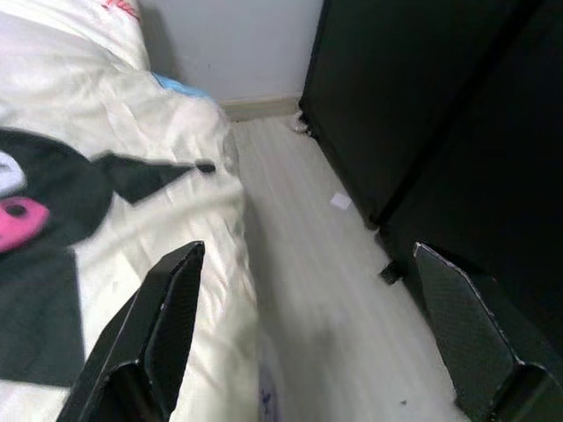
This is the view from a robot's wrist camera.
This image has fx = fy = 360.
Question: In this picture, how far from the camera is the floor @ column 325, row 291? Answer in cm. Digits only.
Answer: 83.9

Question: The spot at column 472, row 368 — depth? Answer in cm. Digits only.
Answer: 8.0

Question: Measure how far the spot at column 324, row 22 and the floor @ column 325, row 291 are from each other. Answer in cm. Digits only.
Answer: 64.5

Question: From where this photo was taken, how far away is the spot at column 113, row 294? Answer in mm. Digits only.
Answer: 232

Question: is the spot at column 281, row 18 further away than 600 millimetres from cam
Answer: Yep

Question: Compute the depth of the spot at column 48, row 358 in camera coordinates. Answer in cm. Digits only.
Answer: 20.1

